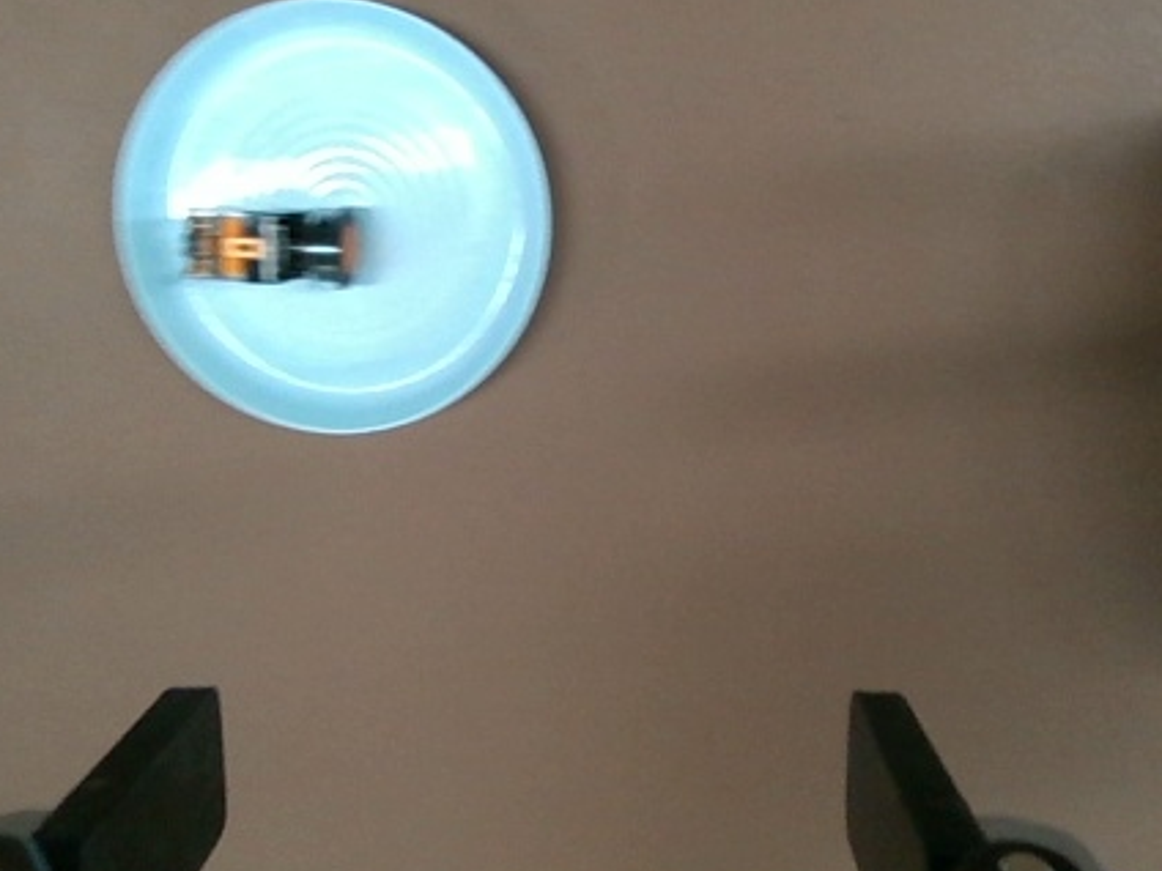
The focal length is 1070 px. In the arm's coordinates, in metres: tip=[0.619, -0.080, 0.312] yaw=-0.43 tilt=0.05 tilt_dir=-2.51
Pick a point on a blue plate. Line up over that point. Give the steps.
Blue plate: at (311, 102)
Spot straight below the gripper: (599, 391)
Offset right in the picture ≈ -0.122 m
Offset up in the picture ≈ 0.129 m
Picture right, in the arm's axes = (cos(yaw), sin(yaw)) = (cos(-0.43), sin(-0.43)) = (0.909, -0.417)
Picture up, in the arm's axes = (-sin(yaw), cos(yaw)) = (0.417, 0.909)
Move = offset right × picture right + offset up × picture up = -0.122 × (0.909, -0.417) + 0.129 × (0.417, 0.909) = (-0.057, 0.168) m
Goal = tip + move = (0.619, -0.080) + (-0.057, 0.168) = (0.562, 0.088) m
Length of the move = √((-0.057)² + 0.168²) = 0.177 m
Lined up already (within 0.02 m)? 0.177 ≥ 0.02, so no
